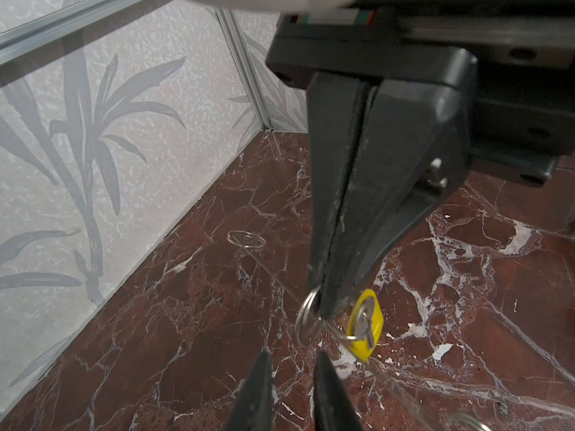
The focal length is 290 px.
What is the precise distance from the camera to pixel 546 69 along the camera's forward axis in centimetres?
7.6

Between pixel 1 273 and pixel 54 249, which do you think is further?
pixel 54 249

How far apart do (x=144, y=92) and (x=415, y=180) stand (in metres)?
0.658

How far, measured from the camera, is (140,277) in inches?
22.94

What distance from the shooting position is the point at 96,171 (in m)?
0.553

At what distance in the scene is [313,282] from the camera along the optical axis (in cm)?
10.6

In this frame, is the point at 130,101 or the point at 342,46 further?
the point at 130,101

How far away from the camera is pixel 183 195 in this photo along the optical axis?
715 mm

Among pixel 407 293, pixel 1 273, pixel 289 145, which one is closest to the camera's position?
pixel 407 293

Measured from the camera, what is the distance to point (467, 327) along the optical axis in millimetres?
351

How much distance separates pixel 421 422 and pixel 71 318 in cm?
60.1

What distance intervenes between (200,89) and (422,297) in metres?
0.642

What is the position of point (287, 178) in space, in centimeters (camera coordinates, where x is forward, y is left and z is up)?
(65.7, 0.1, 8.1)

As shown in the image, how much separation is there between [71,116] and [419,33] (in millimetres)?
607

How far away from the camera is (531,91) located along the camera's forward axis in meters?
0.078

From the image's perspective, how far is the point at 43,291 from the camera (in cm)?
51.7

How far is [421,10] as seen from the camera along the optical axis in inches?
3.12

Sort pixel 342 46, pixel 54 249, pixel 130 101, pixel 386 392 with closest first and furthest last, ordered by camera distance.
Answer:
pixel 342 46
pixel 386 392
pixel 54 249
pixel 130 101

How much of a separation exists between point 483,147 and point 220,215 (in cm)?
57.6

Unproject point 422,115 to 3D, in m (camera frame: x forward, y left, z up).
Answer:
(0.074, -0.035, 0.025)

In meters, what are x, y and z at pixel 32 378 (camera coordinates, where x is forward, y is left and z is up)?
(0.516, 0.439, -0.262)

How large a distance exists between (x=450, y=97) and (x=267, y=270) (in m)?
0.446

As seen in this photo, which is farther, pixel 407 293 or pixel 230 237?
pixel 230 237
